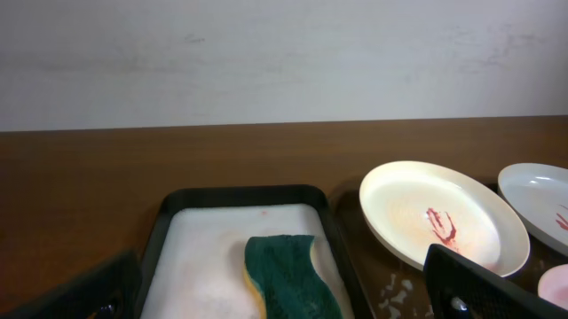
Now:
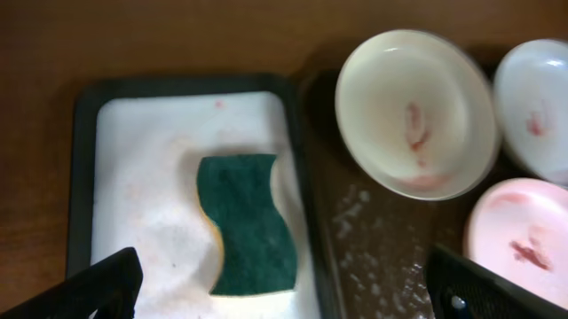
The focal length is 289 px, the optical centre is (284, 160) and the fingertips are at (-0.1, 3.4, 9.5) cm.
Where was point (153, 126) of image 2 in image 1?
[211, 226]
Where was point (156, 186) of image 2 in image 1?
[208, 265]
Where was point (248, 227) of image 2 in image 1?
[291, 289]
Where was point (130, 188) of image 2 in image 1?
[186, 266]
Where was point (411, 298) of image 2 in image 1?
out of view
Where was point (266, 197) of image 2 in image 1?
[307, 266]
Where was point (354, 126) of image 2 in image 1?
[382, 224]
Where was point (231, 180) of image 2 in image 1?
[274, 254]
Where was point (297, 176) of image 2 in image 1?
[335, 261]
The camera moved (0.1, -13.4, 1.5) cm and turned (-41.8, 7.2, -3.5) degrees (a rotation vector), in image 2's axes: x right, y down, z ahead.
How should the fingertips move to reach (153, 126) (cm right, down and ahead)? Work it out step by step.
Match in image 1: (211, 226)
Lens distortion: small
Corrected for the turn = (211, 226) rotated by (41.8, -7.2, 3.5) degrees = (160, -9)
Disparity in y = -9 − 126 = -135 px
Pixels from centre = -9 − 160 = -169 px
Depth = (focal length × move down − pixels from centre × move ahead) / disparity = (289 × (-13.4) − (-169) × 1.5) / (-135) = (-3872.6 − (-253.5)) / (-135) = -3619.1 / (-135) = 26.8 cm
Right of the camera = (x − centre x) × depth / focal length = (153 − 284) × 26.8 / 289 = -12.1 cm
Down from the camera = (y − centre y) × depth / focal length = (126 − 160) × 26.8 / 289 = -3.2 cm
Offset = (right, down, depth) − fingertips = (-12.1, -3.2, 26.8) − (-0.1, 3.4, 9.5) = (-12.0, -6.6, 17.3) cm
If I closed now, would that point be between the fingertips? no
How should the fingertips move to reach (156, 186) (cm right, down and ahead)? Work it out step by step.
Match in image 1: (208, 265)
Lens distortion: small
Corrected for the turn = (208, 265) rotated by (41.8, -7.2, 3.5) degrees = (165, 37)
Disparity in y = 37 − 186 = -149 px
Pixels from centre = 37 − 160 = -123 px
Depth = (focal length × move down − pixels from centre × move ahead) / disparity = (289 × (-13.4) − (-123) × 1.5) / (-149) = (-3872.6 − (-184.5)) / (-149) = -3688.1 / (-149) = 24.8 cm
Right of the camera = (x − centre x) × depth / focal length = (156 − 284) × 24.8 / 289 = -11.0 cm
Down from the camera = (y − centre y) × depth / focal length = (186 − 160) × 24.8 / 289 = 2.2 cm
Offset = (right, down, depth) − fingertips = (-11.0, 2.2, 24.8) − (-0.1, 3.4, 9.5) = (-10.9, -1.2, 15.3) cm
If I closed now, would that point be between the fingertips? no
